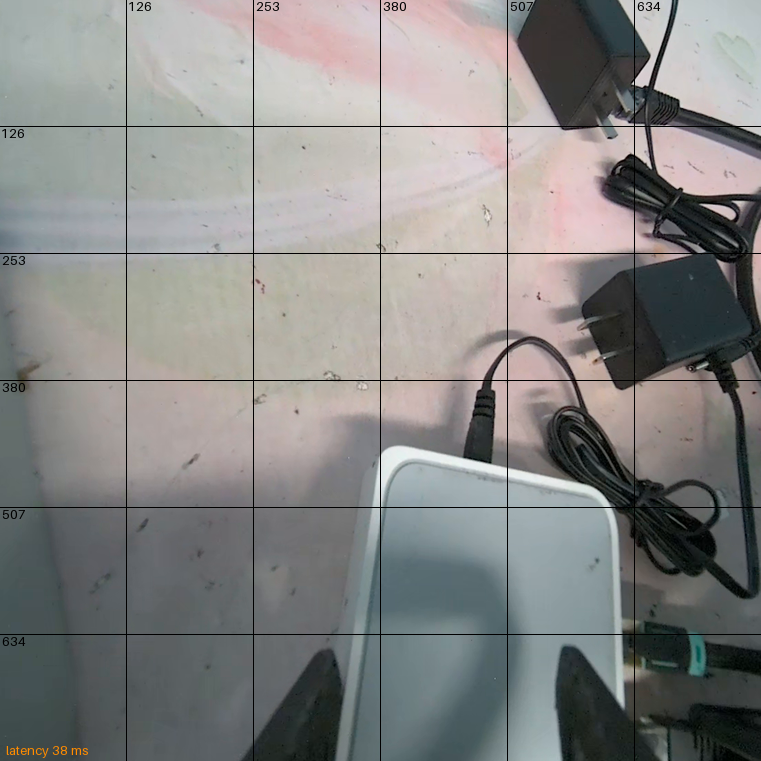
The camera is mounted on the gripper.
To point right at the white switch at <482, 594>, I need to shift 0.9 cm to the right and 0.4 cm up.
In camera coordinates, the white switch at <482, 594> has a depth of 10.6 cm.
